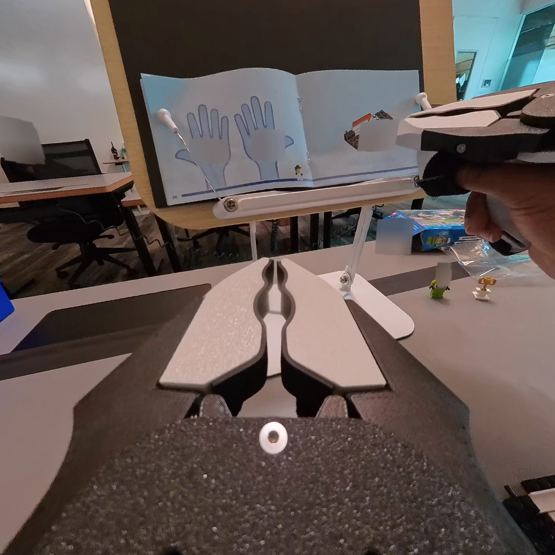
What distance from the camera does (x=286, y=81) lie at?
21.1 cm

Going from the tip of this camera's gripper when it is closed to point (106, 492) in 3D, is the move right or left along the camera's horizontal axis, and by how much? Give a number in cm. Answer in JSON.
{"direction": "left", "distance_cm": 2.9}

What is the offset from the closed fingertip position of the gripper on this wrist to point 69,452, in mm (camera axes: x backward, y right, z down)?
(94, -43, 46)

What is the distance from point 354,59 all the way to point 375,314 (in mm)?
284

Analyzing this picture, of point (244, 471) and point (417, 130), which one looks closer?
point (244, 471)

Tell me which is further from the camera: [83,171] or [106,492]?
[83,171]

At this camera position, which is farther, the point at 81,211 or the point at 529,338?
the point at 81,211

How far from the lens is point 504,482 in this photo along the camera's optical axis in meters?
0.17

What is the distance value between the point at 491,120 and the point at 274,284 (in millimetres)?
296

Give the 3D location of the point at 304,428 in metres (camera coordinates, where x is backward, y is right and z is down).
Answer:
(-0.051, 0.006, 0.033)

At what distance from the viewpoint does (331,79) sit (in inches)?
8.74

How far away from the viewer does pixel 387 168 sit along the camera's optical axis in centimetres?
24.0

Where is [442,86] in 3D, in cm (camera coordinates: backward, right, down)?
(-25.1, 17.8, -20.6)

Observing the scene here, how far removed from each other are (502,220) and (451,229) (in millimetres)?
311

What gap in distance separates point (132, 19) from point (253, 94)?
10.7 centimetres

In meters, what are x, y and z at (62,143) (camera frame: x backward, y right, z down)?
(-1.878, -1.731, -1.078)

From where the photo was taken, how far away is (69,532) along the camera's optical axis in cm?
3.7

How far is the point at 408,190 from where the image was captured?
0.24 metres

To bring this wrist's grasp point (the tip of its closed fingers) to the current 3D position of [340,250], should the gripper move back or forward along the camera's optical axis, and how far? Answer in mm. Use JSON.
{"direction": "forward", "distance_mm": 362}

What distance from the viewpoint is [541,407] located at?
0.21m

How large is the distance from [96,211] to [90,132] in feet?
9.96

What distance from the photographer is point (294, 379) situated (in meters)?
0.07

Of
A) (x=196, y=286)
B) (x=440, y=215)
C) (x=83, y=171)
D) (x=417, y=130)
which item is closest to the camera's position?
(x=417, y=130)

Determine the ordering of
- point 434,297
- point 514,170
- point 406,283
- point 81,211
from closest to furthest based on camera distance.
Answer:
point 514,170 → point 434,297 → point 406,283 → point 81,211

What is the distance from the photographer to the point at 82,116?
3.25 m

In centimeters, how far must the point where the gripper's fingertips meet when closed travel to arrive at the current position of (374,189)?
14.7

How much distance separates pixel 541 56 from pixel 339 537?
6.90 m
